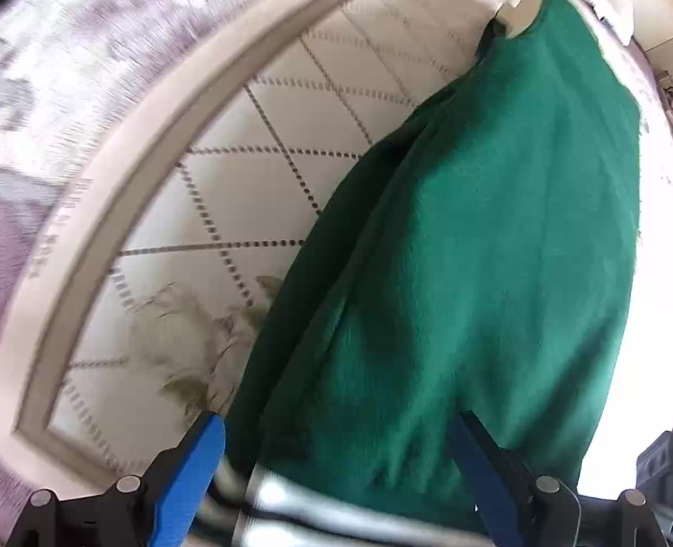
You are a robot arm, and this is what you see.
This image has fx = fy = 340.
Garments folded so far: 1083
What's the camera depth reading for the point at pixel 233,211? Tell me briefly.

Somewhere near 7.0 in.

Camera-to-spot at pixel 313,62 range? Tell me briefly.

Roughly 8.4 in.

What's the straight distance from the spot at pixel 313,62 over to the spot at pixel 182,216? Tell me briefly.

Looks like 5.7 in.

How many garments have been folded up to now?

1083 garments

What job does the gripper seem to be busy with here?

Handling or folding cloth

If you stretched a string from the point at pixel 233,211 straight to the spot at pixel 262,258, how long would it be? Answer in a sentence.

That's roughly 1.2 in.

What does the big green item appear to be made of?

It looks like soft woven or knitted fabric.

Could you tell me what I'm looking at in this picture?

A gripper with blue-lined fingers is over a green cloth lying on a pale surface with a dotted diamond pattern and a faded floral design.

